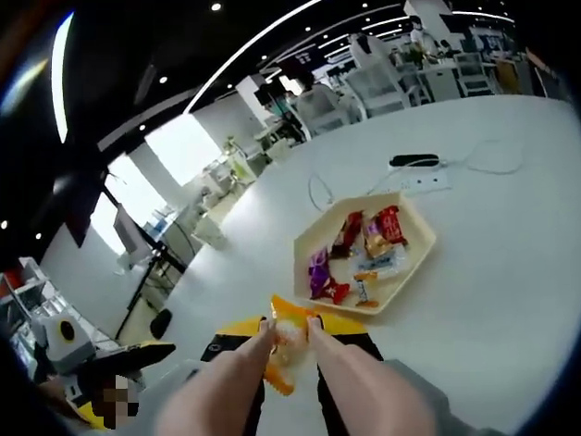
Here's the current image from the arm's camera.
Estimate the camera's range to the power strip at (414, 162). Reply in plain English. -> Roughly 33.7 cm.
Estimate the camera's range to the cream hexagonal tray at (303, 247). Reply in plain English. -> Roughly 32.5 cm.
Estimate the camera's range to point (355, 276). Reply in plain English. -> Roughly 21.1 cm.
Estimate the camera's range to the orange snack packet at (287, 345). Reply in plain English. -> Roughly 10.3 cm.
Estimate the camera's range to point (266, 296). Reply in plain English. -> Roughly 31.5 cm.
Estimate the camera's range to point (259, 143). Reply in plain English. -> Roughly 349.9 cm.
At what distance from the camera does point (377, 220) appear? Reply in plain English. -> 27.7 cm from the camera.
